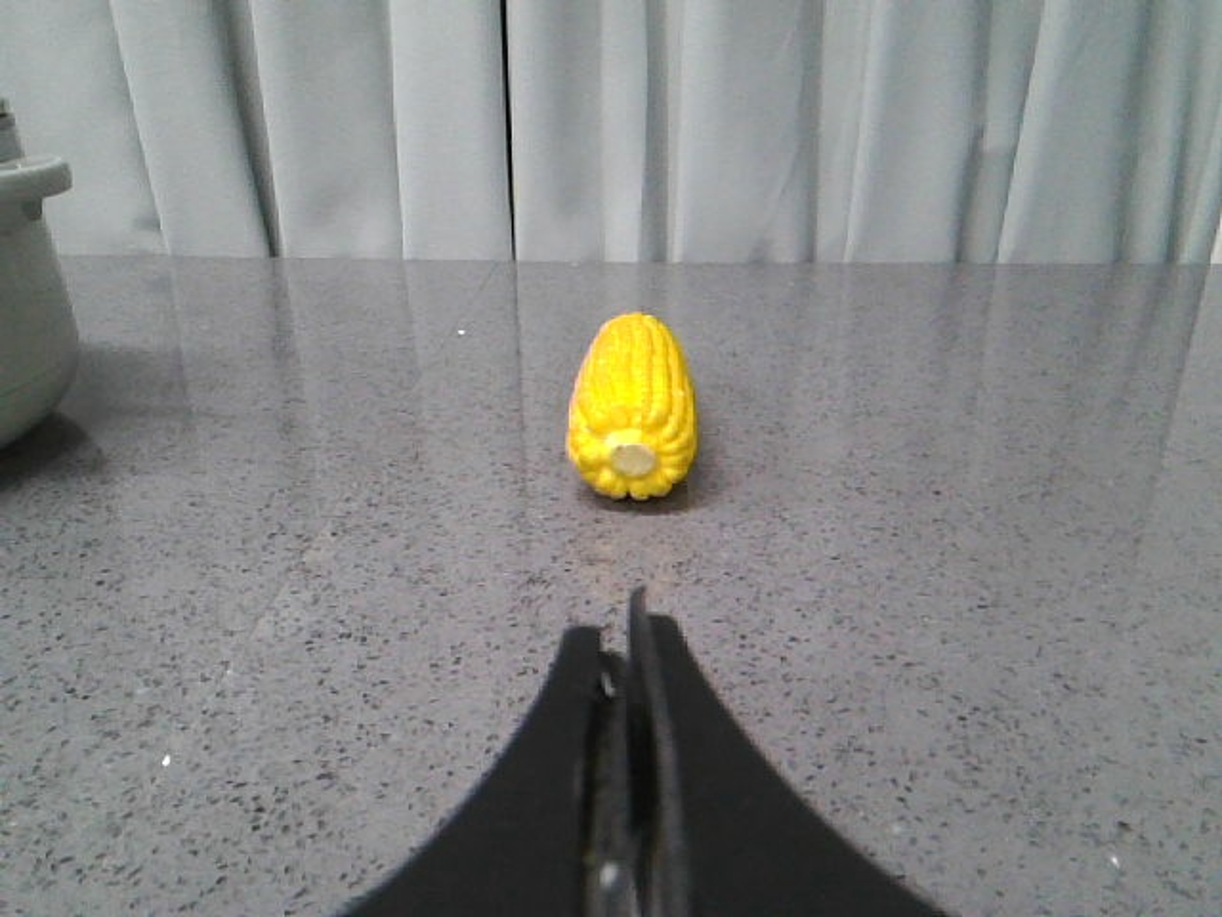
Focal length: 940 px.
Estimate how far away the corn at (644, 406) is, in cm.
36.8
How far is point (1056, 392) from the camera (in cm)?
48.3
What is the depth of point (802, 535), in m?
0.346
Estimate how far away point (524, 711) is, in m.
0.257
